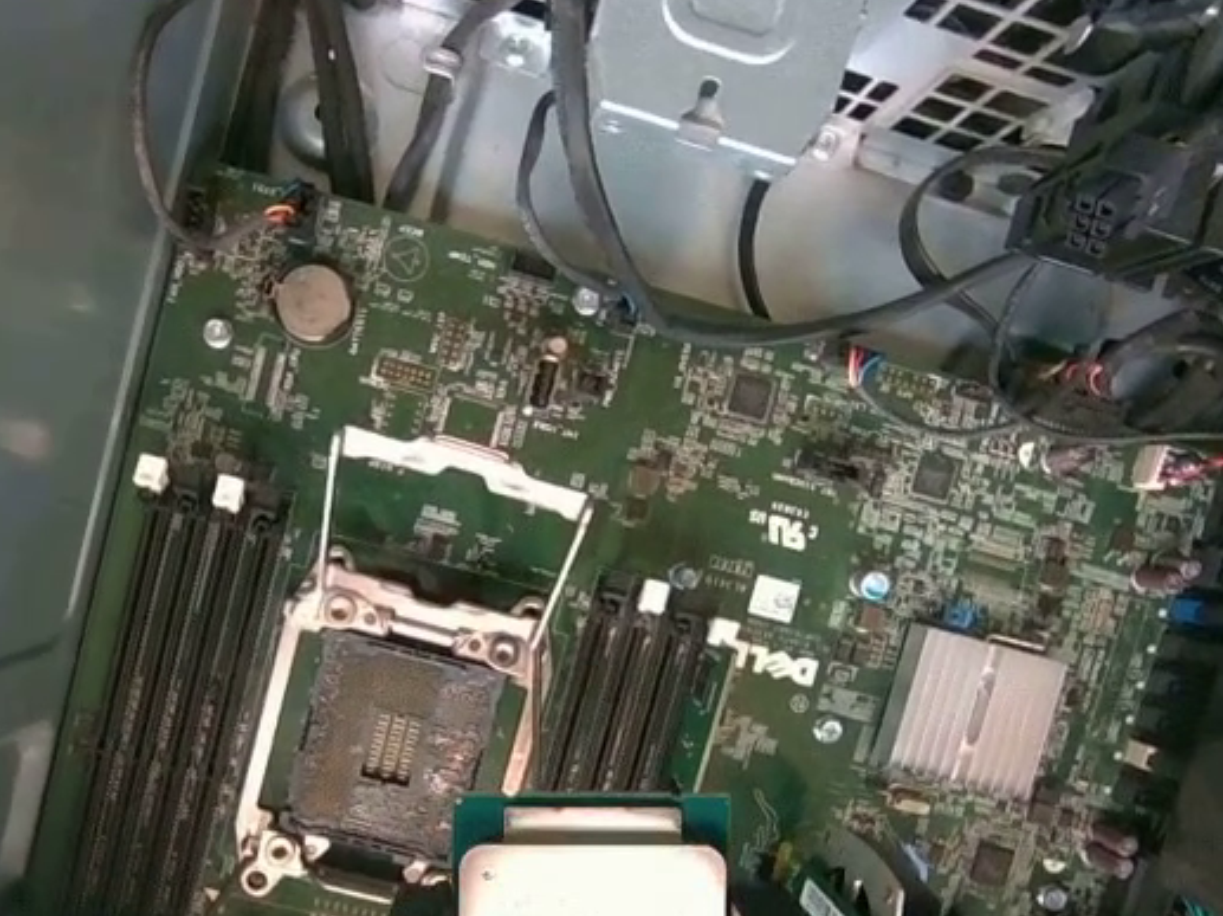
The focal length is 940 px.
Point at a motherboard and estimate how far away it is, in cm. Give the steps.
Location: (455, 533)
Opposite edges: (96, 587), (1112, 815)
Apparent size = √((1112 − 96)² + (815 − 587)²) = 1041 px
Physical size ≈ 31.1 cm
Distance = focal length × physical size ÷ apparent size = 940 × 31.1 ÷ 1041 = 28.1 cm
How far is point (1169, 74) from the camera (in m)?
0.198
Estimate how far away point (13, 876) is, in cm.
26.7
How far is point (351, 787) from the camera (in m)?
0.267
